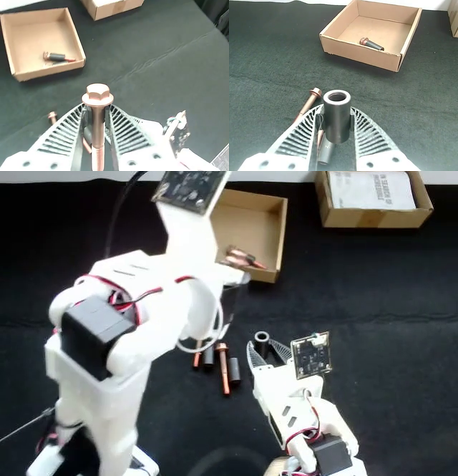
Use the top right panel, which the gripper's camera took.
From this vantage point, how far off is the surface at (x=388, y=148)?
~0.086 meters

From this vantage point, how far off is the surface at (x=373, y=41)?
~0.337 meters

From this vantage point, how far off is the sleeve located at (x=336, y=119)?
~0.115 meters

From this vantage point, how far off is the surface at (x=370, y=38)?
~0.345 meters

